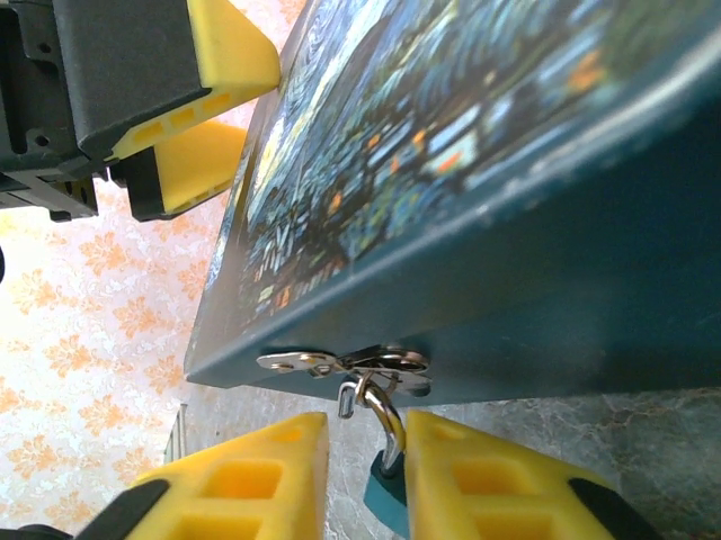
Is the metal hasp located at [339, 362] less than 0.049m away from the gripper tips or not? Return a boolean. true
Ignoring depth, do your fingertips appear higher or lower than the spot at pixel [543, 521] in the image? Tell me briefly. In the image, the fingertips appear higher than the spot at pixel [543, 521].
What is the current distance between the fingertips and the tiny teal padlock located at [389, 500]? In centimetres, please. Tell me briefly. The separation between the fingertips and the tiny teal padlock located at [389, 500] measures 1.7cm.
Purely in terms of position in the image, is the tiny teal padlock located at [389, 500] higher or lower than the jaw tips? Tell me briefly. The tiny teal padlock located at [389, 500] is lower in the image.
